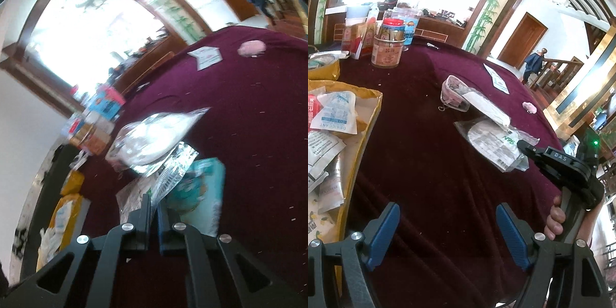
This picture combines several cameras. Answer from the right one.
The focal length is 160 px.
Question: How far away does the white pouch at 488,107 sit from the point where this was shot?
Answer: 0.337 m

Question: What distance separates the maroon cloth at 425,165 from the camera?
Answer: 0.219 m

Question: what's the real distance the mask packet at 495,144 to the white pouch at 488,107
Answer: 0.094 m

Question: What distance is there between the maroon cloth at 425,165 and the yellow tray at 369,129?
Answer: 0.094 m

Question: Is it the case that the yellow tray at 369,129 lies farther from the camera than the mask packet at 495,144? Yes or no?
Answer: No

Question: Could you tell me how far apart the spot at 551,78 and the spot at 516,232 really are?
Answer: 3.873 m

